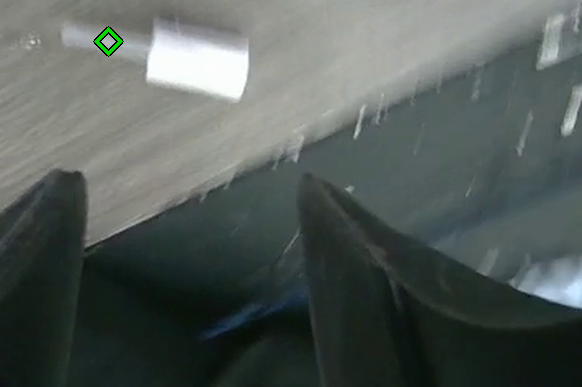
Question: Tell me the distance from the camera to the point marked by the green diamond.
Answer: 20.8 cm

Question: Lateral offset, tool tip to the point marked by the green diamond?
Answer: 2.8 cm to the left

